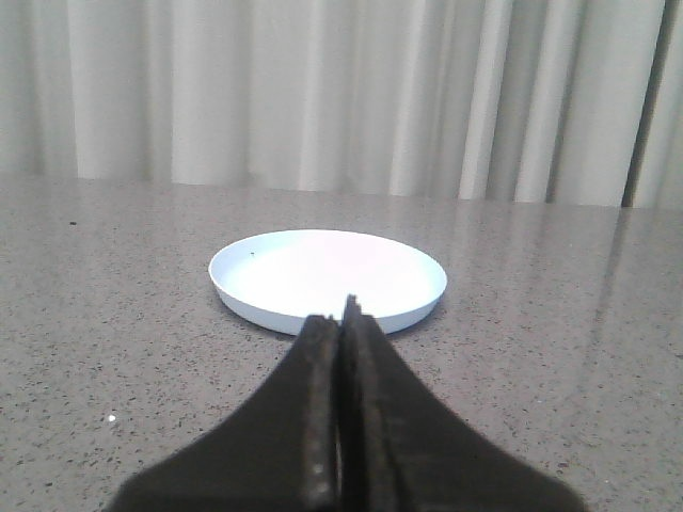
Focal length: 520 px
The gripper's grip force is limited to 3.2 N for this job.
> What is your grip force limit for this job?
3.2 N
> Say whether the plate near column 327, row 276 is located less than 20 centimeters from the camera that shot this. Reply YES or NO.
NO
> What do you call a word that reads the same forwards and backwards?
A word that reads the same in both directions is called a palindrome.
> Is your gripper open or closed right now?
It looks closed.
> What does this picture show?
It shows a dark gripper pointing towards a shallow white dish on a speckled surface, with a pale ribbed backdrop behind.
> Checking: how far is the spot at column 120, row 482 from my camera right now, in centimetres?
21.7 centimeters
> which is nearer, the spot at column 65, row 345 or the spot at column 263, row 430
The spot at column 263, row 430
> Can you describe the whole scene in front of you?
A shallow white dish sits on a grey-brown speckled surface, with nothing in it that I can see. Behind it is a pale, vertically ribbed backdrop that looks like a curtain or panelling. The dark tips of my gripper reach in from the bottom of the view.
> Is the distance from the camera to the spot at column 291, row 355 greater than the distance to the spot at column 529, row 123? Reply YES or NO.
NO
